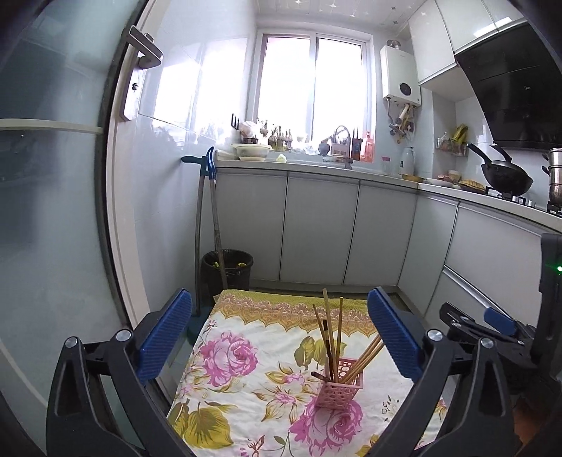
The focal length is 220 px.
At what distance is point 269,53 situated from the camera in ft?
5.027

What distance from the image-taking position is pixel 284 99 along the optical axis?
1.655m

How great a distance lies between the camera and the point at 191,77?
0.653 meters

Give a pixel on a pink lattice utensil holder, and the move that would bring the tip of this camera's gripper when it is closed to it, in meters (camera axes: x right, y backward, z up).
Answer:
(338,387), offset (0.103, -0.173, -0.247)

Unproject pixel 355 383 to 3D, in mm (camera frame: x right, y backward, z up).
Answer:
(143, -320, -294)

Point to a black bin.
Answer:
[227,271]

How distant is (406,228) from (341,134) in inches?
36.88

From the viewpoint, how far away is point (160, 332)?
73 mm

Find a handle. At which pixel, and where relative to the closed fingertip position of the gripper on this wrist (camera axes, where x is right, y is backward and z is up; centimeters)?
(137, 70), offset (-24.7, -10.2, 30.8)

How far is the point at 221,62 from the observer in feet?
2.938

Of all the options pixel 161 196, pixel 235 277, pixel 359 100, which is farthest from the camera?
pixel 359 100

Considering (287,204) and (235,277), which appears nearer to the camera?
(235,277)

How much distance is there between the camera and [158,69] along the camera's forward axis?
42.9 centimetres

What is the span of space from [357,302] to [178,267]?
0.690 metres

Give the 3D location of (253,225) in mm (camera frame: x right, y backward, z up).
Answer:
(-158, -1214, 23)

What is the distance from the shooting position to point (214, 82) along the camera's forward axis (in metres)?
0.889

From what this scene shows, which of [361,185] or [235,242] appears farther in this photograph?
[235,242]

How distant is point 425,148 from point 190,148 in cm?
164.4

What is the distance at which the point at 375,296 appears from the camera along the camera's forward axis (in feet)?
0.332

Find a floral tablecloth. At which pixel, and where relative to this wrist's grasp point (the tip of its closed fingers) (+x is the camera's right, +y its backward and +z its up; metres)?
[246,404], offset (-0.069, -0.195, -0.316)

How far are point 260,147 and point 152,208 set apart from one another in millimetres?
892
